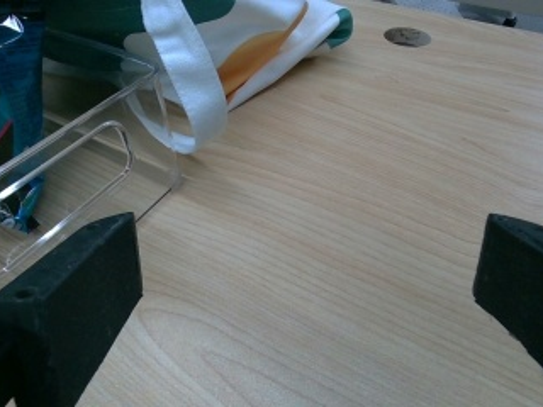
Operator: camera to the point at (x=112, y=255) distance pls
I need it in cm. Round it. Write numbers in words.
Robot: eight centimetres
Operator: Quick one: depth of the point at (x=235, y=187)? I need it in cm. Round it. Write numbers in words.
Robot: twenty-four centimetres
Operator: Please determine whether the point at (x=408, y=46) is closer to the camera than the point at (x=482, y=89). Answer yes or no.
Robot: no
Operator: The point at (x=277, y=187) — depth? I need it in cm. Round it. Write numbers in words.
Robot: twenty-four centimetres
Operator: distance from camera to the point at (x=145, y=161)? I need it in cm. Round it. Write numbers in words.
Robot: twenty-five centimetres
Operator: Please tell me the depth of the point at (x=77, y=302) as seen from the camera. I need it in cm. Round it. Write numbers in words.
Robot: seven centimetres
